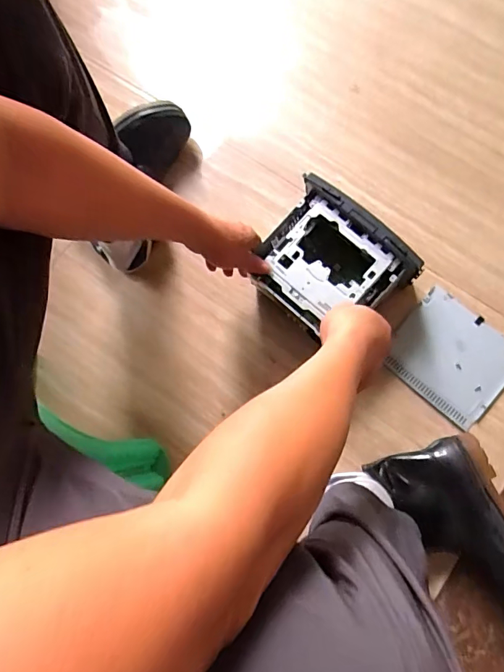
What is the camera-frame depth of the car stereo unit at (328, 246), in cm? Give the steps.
Edges: (303, 176), (419, 275)
Physical size across the view ≈ 22.8 cm
Size in pixels = sqrt((419 - 303)^2 + (275 - 176)^2) = 153 px
Focal length ≈ 440 px
Distance from the camera = focal length * physical size / size in pixels = 440 * 22.8 / 153 = 65.6 cm
